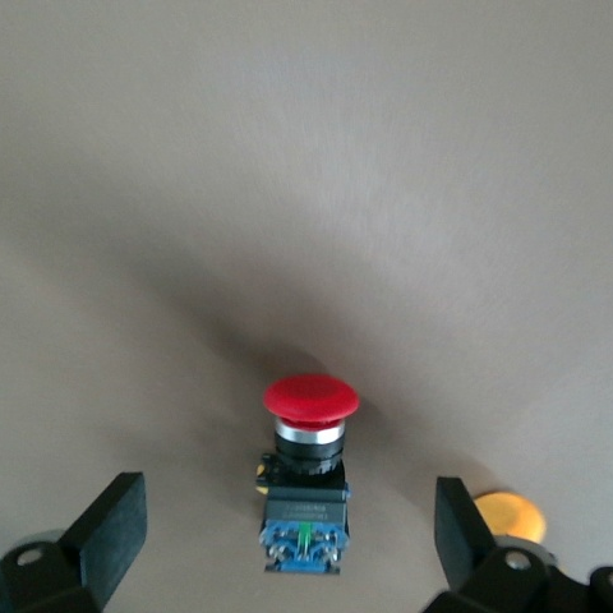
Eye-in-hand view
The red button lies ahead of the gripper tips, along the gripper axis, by 1 in.
